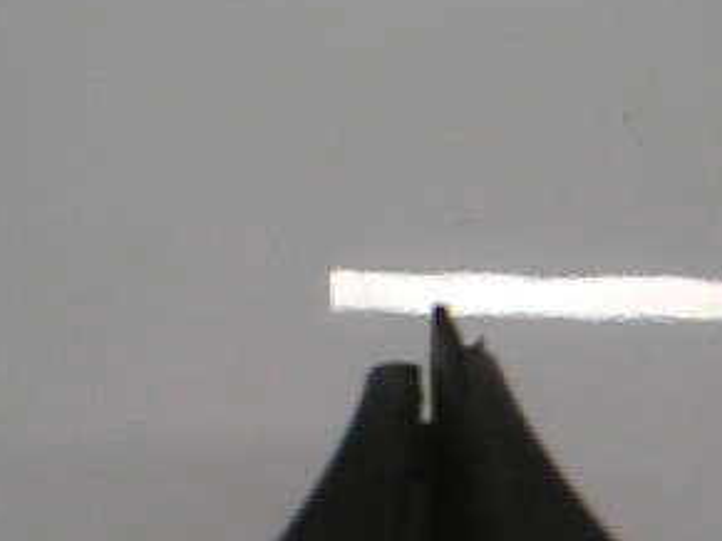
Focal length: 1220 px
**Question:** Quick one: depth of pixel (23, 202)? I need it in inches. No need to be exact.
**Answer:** I'd say 14in.

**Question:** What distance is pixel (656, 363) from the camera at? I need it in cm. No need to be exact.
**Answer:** 34cm from the camera.

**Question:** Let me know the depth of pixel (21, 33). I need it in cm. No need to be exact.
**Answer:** 35cm from the camera.

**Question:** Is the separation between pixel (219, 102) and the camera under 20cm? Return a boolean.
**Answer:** False

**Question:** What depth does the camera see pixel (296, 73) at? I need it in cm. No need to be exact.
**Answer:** Looks like 35cm.

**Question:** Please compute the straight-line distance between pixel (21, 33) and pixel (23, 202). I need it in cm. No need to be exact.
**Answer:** My estimate is 5cm.

